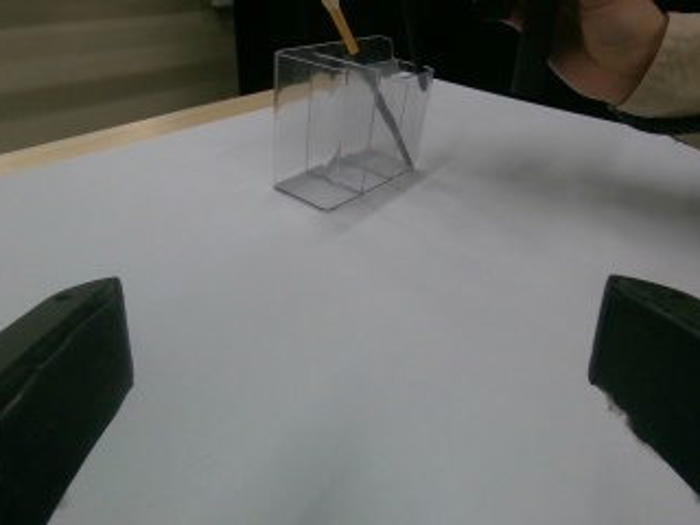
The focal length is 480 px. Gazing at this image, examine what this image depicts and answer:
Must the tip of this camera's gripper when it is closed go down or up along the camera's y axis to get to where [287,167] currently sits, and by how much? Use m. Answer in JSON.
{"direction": "up", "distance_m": 0.078}

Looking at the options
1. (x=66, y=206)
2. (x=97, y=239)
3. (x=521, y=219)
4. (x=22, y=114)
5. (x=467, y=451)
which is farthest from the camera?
(x=22, y=114)

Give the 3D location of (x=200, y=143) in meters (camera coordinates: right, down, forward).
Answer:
(-0.137, -0.109, 0.425)

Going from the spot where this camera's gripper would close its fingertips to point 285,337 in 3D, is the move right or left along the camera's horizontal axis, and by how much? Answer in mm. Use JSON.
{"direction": "left", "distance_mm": 33}

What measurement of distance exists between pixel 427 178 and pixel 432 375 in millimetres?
226

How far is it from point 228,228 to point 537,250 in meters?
0.211

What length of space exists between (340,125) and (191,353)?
177 millimetres

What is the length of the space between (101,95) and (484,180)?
146.6 centimetres

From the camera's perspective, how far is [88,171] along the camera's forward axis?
35.9 cm

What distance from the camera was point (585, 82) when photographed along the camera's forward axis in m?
0.373

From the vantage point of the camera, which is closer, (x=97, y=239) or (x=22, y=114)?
(x=97, y=239)

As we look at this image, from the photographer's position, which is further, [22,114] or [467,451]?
[22,114]

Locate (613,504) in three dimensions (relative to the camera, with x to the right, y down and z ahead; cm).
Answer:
(9.9, 9.2, 18.7)

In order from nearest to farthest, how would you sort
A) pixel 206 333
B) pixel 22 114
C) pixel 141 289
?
pixel 206 333 < pixel 141 289 < pixel 22 114

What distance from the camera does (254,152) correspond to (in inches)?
16.59

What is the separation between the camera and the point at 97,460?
17.0cm

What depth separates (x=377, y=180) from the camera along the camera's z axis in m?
0.385

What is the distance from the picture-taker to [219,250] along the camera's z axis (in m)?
0.291

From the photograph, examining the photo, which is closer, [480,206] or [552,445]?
[552,445]

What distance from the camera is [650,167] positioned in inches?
19.37

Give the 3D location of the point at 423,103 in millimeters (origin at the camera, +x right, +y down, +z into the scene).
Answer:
(58, -128, 389)

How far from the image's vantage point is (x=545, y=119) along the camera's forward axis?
1.949 ft

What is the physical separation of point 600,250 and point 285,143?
0.235 meters

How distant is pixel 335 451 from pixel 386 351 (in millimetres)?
63

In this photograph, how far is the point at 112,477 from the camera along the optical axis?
16.5 cm

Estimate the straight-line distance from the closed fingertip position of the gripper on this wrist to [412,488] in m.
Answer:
0.104

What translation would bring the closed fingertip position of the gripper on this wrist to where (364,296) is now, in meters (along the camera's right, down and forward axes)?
(0.007, 0.012, 0.157)
